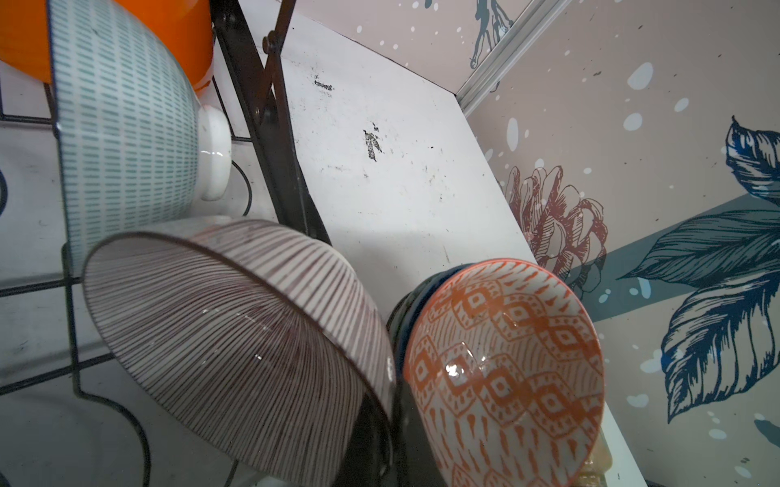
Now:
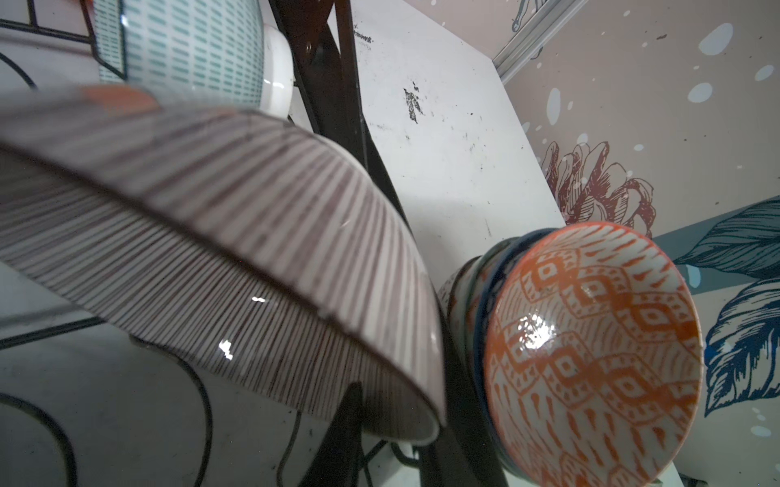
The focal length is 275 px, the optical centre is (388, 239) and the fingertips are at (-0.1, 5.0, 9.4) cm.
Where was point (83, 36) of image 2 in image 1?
[46, 119]
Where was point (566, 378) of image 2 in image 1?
[500, 398]
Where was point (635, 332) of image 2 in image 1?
[555, 351]
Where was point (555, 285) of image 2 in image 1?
[486, 312]
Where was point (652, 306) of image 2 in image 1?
[564, 328]
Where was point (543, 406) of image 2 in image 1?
[479, 426]
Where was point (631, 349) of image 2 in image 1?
[553, 367]
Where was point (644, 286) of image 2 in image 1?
[555, 311]
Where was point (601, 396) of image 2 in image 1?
[529, 413]
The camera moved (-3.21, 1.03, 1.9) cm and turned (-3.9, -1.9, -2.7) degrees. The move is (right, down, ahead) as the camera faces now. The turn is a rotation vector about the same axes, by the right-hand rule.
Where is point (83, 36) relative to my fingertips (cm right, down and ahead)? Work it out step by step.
Same point in image 1: (46, 119)
Lens distortion: small, but non-square pixels can throw off triangulation
Depth ≈ 14.5 cm
Right of the camera ≈ -16.2 cm
Down from the camera ≈ -10.1 cm
From the fingertips = (right, down, depth) - fingertips = (-16.2, -10.1, 14.5) - (-0.1, 5.0, 9.4) = (-16.1, -15.1, 5.1) cm
If I closed now, would that point be between the fingertips? no
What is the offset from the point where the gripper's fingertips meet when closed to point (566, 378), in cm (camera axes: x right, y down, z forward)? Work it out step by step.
Same point in image 1: (500, 398)
Lens distortion: small
Corrected for the turn = (500, 398) rotated by (3.9, 1.9, 2.7) degrees = (499, 381)
Disparity in x = 499 - 566 = -67 px
Pixels from centre = 499 - 388 = 111 px
Depth = (focal length * move right - pixels from centre * move ahead) / disparity = (275 * (-3.21) - 111 * 1.9) / (-67) = (-882.75 - 210.9) / (-67) = -1093.65 / (-67) = 16.3 cm
Right of the camera ≈ 10.6 cm
Down from the camera ≈ 7.8 cm
From the fingertips = (right, down, depth) - fingertips = (10.6, 7.8, 16.3) - (-0.1, 5.0, 9.4) = (10.7, 2.8, 6.9) cm
If I closed now, would that point be between the fingertips? no
